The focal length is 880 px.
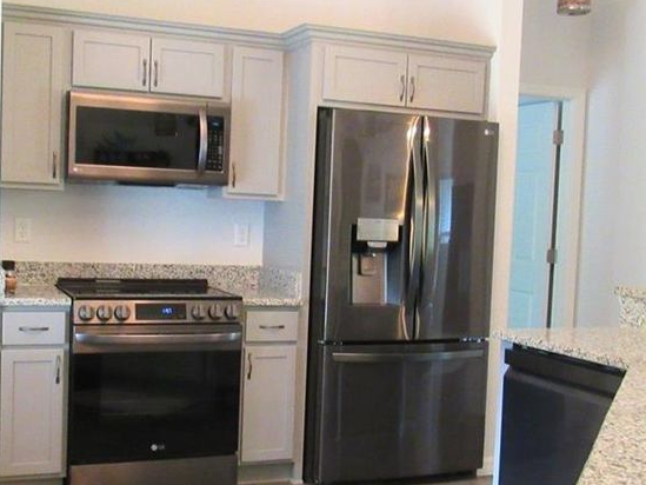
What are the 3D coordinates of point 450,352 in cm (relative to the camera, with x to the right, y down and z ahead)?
(59, 52, 415)

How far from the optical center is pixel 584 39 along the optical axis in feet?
18.1

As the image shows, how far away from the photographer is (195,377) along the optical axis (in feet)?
12.5

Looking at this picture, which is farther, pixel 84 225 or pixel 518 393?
pixel 84 225

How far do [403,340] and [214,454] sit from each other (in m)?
0.99

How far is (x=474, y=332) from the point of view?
13.8ft

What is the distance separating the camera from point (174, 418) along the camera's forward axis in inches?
149

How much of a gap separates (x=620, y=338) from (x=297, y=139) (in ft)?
5.87

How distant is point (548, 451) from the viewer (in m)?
2.78

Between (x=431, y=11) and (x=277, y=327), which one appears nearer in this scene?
(x=277, y=327)

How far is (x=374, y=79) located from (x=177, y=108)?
36.3 inches

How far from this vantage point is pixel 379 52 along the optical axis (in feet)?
13.5

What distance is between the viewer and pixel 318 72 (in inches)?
158

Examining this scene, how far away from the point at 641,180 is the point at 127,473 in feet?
10.8

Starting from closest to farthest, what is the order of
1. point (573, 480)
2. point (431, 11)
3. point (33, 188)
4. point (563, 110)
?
point (573, 480)
point (33, 188)
point (431, 11)
point (563, 110)

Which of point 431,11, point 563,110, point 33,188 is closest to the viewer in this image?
point 33,188

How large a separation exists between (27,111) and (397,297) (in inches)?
71.3

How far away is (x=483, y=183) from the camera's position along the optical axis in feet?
13.7

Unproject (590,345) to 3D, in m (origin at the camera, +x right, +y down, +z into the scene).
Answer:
(0.83, 0.32, 2.76)

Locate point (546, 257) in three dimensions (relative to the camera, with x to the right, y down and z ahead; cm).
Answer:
(141, 9, 562)

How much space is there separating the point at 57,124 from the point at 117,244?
72 cm

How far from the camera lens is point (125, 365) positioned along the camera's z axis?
3659 mm
